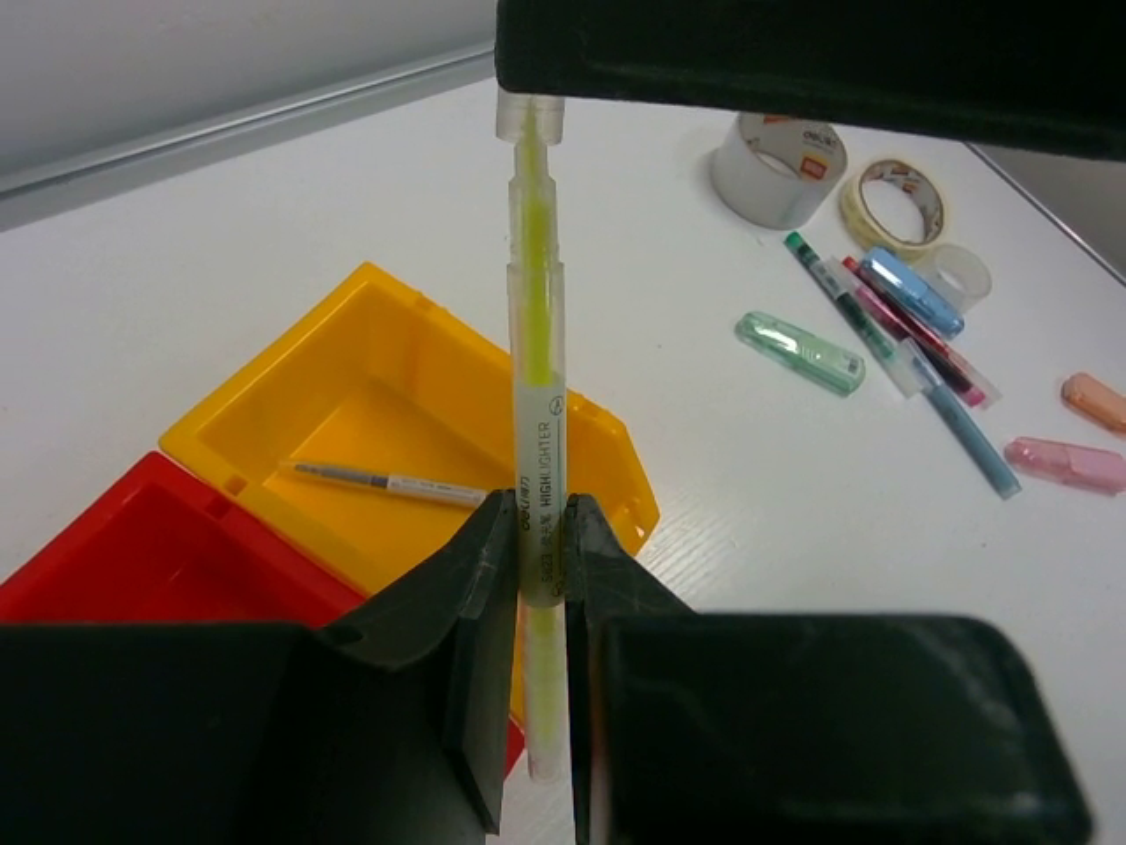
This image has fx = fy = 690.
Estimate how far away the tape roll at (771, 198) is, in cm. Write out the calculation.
Real size ≈ 8.2 cm
Edge pixels: (726, 133), (826, 196)
Size in the image = √((826 - 726)² + (196 - 133)²) = 118 px
Depth = focal length × real size / size in the image = 690 × 8.2 / 118 = 47.9 cm
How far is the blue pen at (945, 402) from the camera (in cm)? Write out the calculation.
Real size ≈ 11.6 cm
Edge pixels: (902, 343), (1013, 493)
Size in the image = √((1013 - 902)² + (493 - 343)²) = 187 px
Depth = focal length × real size / size in the image = 690 × 11.6 / 187 = 42.8 cm
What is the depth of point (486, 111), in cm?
47.9
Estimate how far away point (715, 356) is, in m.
0.43
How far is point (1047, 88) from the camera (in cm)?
7.7
